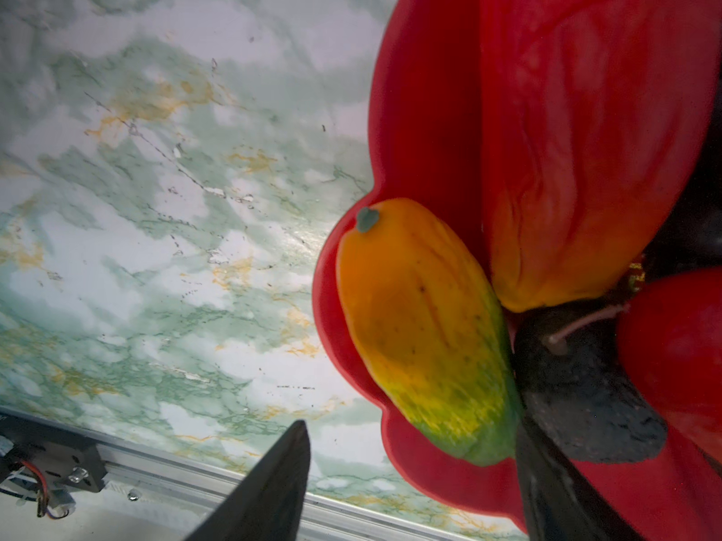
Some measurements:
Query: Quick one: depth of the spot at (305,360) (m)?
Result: 0.200 m
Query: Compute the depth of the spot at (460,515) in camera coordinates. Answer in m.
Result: 0.238 m
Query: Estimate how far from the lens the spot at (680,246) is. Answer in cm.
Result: 7.7 cm
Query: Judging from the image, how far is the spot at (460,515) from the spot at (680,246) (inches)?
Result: 9.9 in
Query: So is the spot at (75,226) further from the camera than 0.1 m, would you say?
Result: yes
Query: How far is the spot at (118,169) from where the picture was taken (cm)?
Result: 17.1 cm
